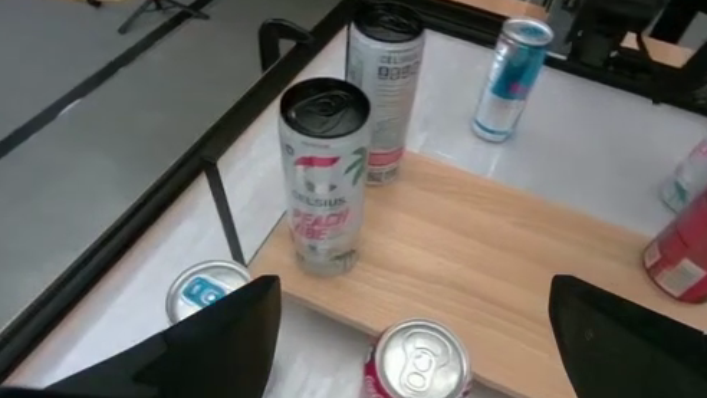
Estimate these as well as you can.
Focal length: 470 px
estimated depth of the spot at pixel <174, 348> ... 6.9 centimeters
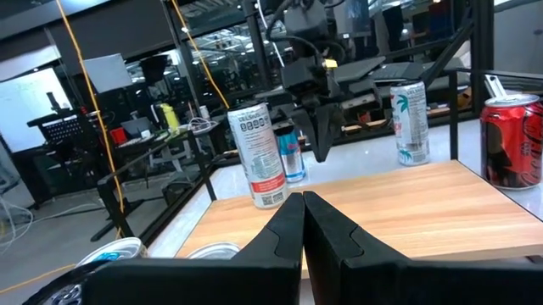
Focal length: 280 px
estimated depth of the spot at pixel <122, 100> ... 348.0 centimeters
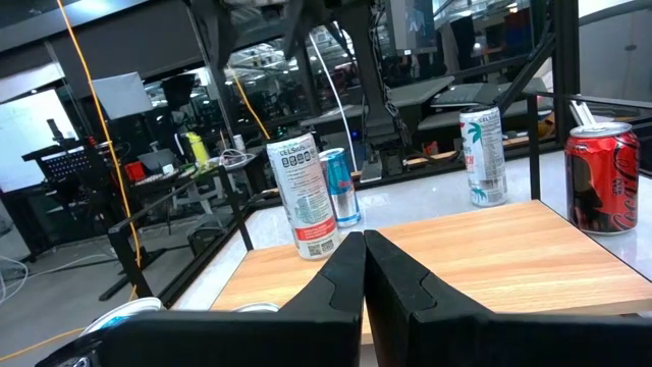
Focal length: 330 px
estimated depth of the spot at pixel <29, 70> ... 357.6 centimeters
